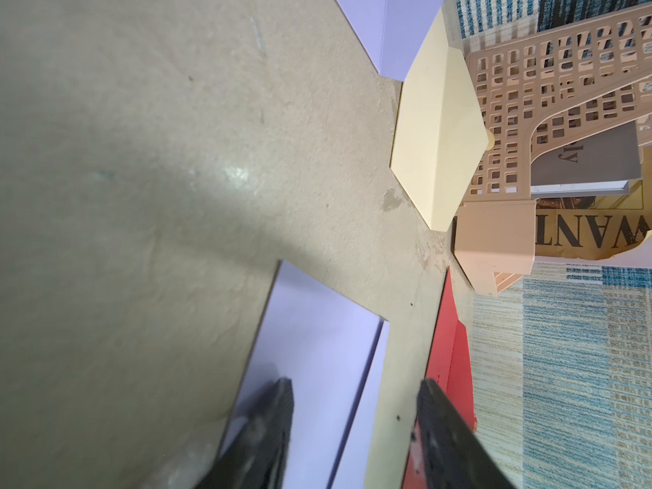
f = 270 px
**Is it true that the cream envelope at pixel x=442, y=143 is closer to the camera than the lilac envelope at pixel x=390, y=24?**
No.

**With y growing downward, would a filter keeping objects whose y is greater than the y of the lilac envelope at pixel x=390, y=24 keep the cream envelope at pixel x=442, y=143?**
Yes.

